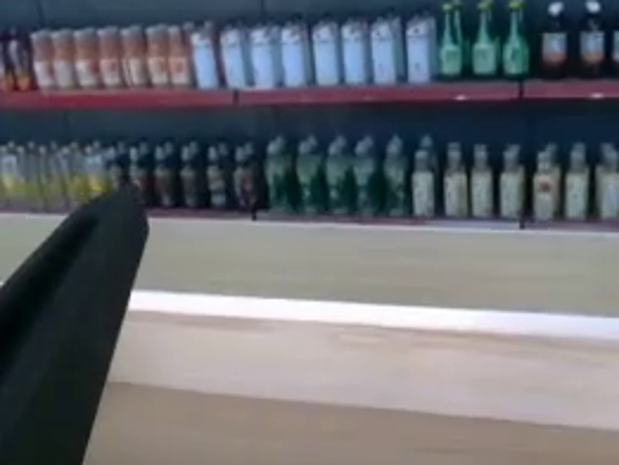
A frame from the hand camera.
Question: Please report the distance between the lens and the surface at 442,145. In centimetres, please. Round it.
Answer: about 208 cm

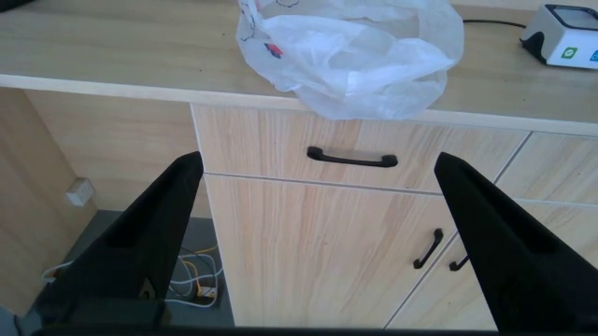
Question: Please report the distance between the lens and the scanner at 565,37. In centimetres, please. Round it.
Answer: about 47 cm

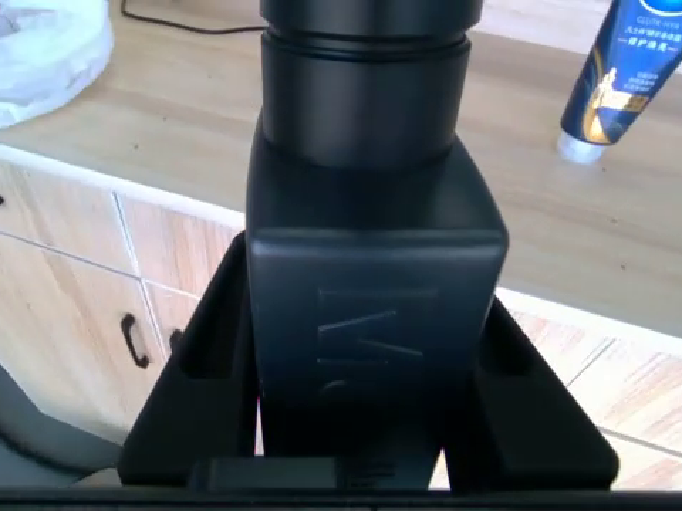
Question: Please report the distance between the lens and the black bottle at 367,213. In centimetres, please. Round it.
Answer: about 6 cm

